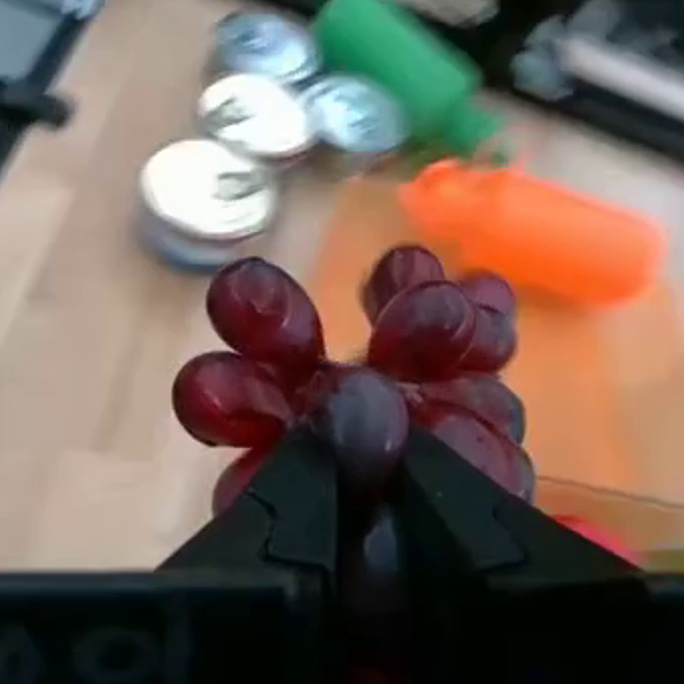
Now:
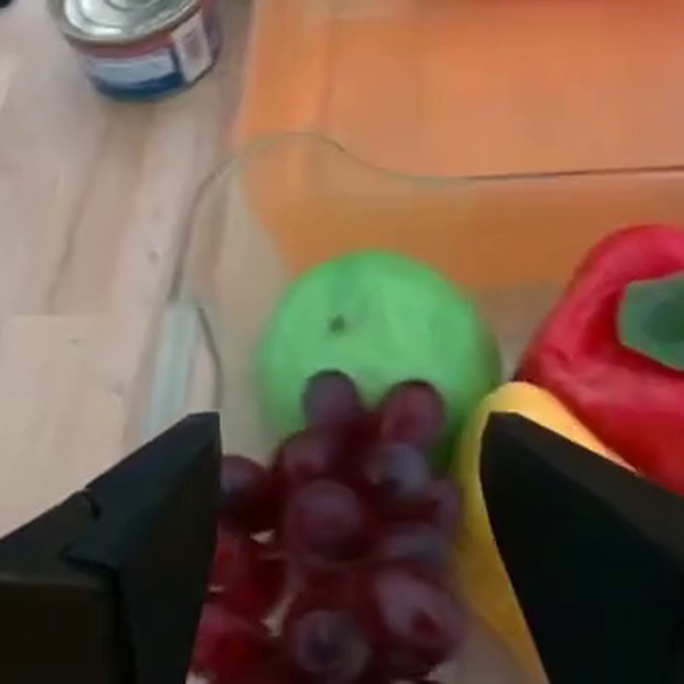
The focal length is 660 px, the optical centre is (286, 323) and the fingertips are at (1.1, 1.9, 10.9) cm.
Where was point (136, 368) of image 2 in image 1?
[177, 520]
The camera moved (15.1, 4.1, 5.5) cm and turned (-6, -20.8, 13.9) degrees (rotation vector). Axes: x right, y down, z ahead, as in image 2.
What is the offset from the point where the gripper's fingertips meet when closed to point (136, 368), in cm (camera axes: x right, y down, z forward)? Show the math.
Match in image 1: (177, 520)
Lens distortion: small
With the camera's turn undone = (177, 520) rotated by (6, 20.8, -13.9) degrees = (459, 441)
Disparity in x = 459 − 136 = 323 px
Pixels from centre = 459 − 286 = 173 px
Depth = (focal length × move right − pixels from centre × move ahead) / disparity = (660 × 15.1 − 173 × 5.5) / 323 = (9966 − 951.5) / 323 = 9014.5 / 323 = 27.9 cm
Right of the camera = (x − centre x) × depth / focal length = (136 − 286) × 27.9 / 660 = -6.3 cm
Down from the camera = (y − centre y) × depth / focal length = (368 − 323) × 27.9 / 660 = 1.9 cm
Offset = (right, down, depth) − fingertips = (-6.3, 1.9, 27.9) − (1.1, 1.9, 10.9) = (-7.4, 0.0, 17.0) cm
Between the fingers? no
